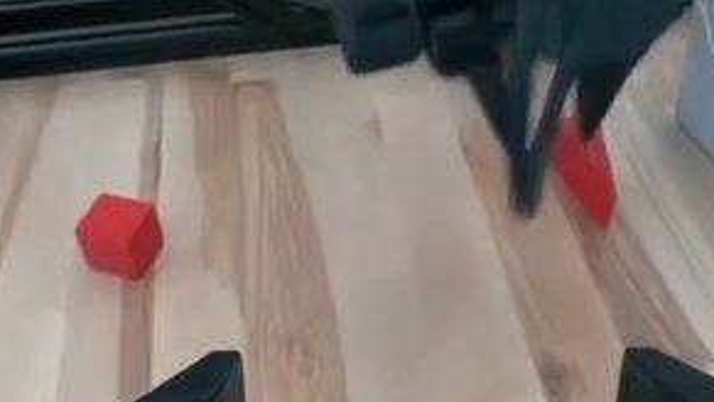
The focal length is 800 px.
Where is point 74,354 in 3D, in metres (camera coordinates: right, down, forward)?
(-0.134, 0.073, 0.373)

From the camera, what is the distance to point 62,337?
381 millimetres

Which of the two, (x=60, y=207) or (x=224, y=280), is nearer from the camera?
(x=224, y=280)

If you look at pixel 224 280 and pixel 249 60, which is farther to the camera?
pixel 249 60

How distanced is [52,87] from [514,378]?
355mm

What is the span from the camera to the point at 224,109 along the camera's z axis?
19.79 inches

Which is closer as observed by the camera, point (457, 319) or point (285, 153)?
point (457, 319)

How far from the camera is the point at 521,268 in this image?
404 millimetres

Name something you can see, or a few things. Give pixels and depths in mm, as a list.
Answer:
- red block (587, 180): 427 mm

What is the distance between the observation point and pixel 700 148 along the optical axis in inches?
18.32

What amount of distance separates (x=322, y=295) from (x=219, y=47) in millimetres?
222

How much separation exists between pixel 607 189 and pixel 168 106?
0.891 ft

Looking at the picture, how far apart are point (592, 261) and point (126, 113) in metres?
0.296

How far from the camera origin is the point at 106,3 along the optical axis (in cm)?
55.4

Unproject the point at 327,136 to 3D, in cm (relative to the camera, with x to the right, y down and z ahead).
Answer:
(-1.8, -3.8, 48.3)

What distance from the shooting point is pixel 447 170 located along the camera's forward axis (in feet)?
1.503

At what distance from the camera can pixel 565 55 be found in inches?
10.83

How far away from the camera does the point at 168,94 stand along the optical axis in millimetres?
517
